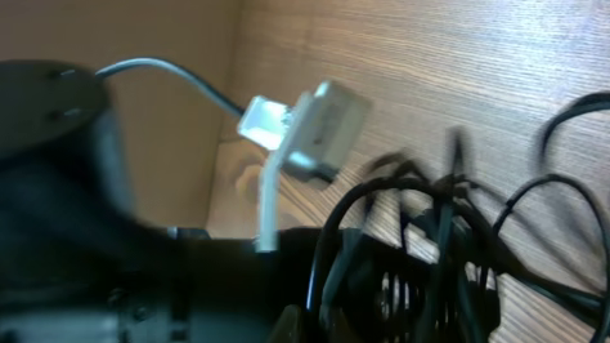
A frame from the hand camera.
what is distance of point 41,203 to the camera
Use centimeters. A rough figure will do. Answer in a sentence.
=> Point 41,203 lies at roughly 12 cm from the camera.
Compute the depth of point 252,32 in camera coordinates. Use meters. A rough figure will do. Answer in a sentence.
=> The camera is separated from point 252,32 by 0.73 m.
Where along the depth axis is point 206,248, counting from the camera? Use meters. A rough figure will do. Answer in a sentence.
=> In this image, the depth of point 206,248 is roughly 0.17 m.
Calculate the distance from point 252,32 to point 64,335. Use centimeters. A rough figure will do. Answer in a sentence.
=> Point 64,335 lies at a distance from point 252,32 of about 66 cm.
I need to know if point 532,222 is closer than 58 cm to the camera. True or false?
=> true
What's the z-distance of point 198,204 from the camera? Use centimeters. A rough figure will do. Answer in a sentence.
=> From where the picture was taken, point 198,204 is about 89 cm away.
